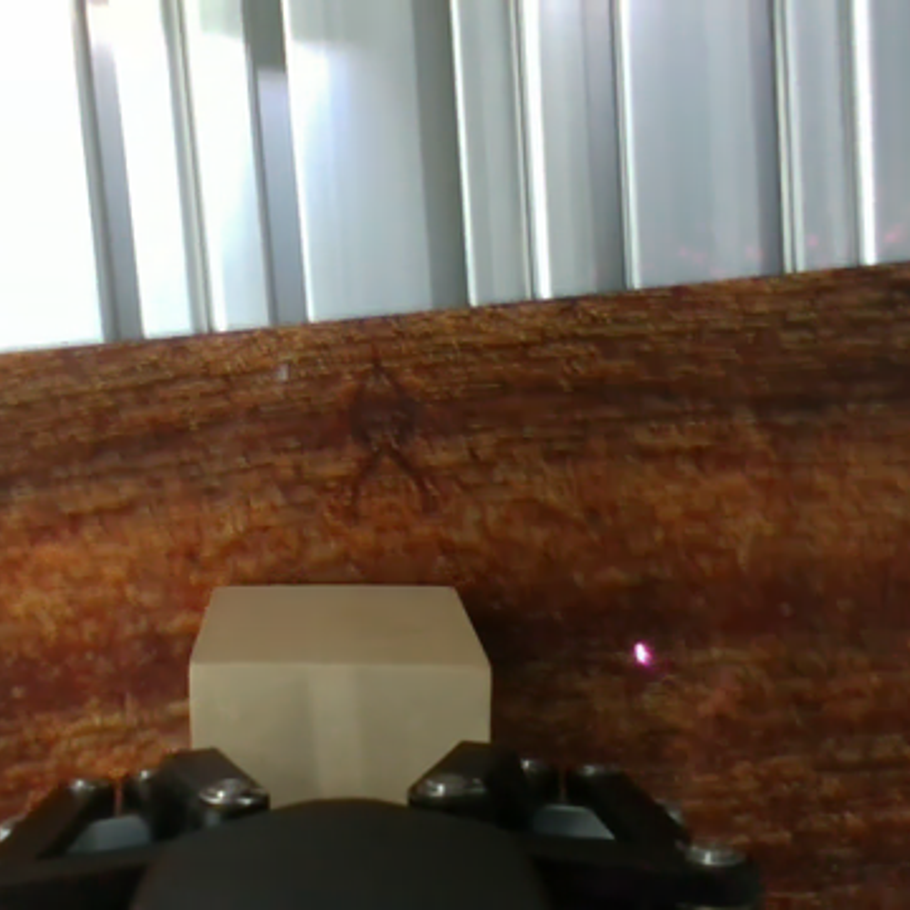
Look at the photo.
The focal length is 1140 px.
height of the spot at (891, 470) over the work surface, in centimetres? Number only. 0.0
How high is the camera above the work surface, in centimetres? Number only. 27.8
